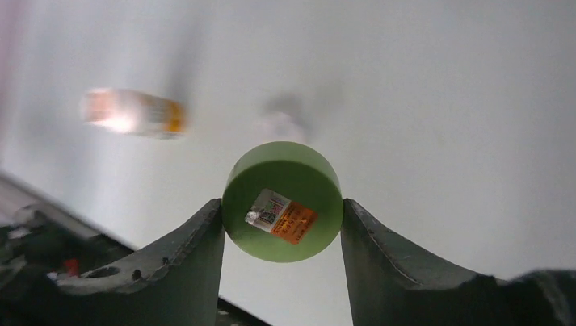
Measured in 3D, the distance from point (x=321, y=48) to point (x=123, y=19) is 0.302 metres.
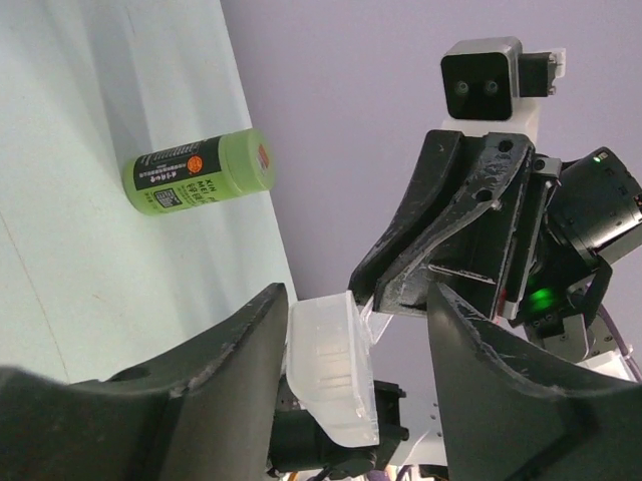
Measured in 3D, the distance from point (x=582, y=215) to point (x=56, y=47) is 0.370 metres.
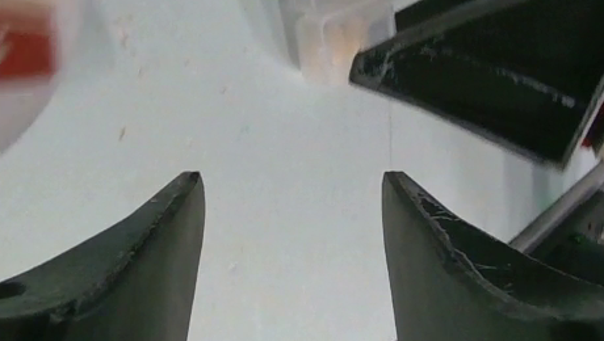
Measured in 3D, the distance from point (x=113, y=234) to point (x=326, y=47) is 0.148 metres.
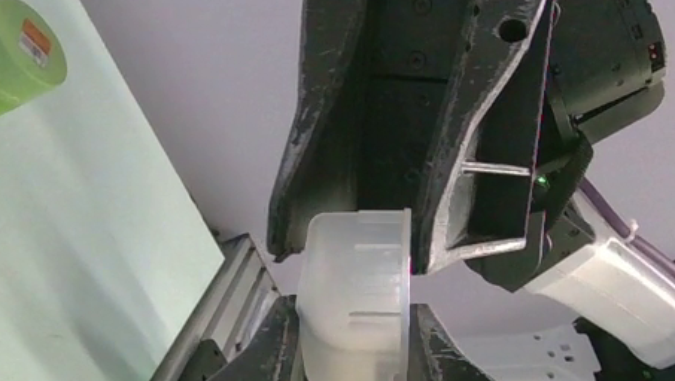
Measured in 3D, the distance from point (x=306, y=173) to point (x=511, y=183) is 0.079 metres.
